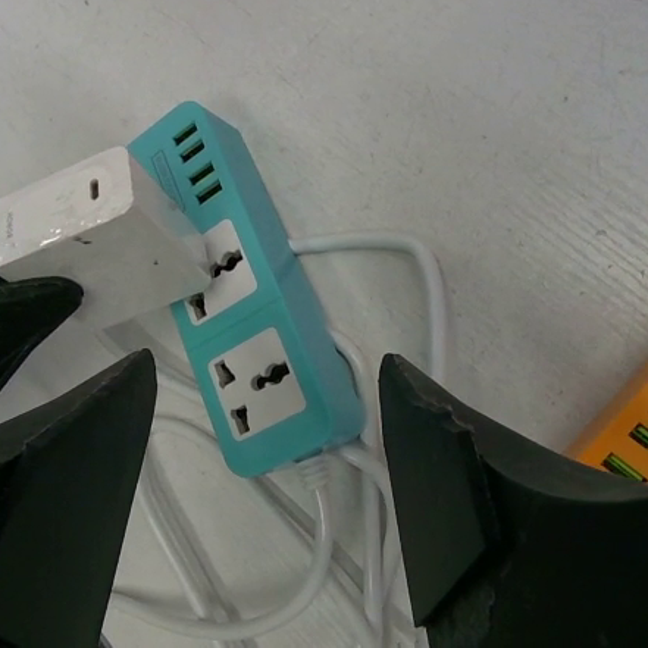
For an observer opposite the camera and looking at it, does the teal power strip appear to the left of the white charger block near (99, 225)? yes
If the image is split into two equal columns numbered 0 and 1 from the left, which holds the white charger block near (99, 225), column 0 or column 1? column 0
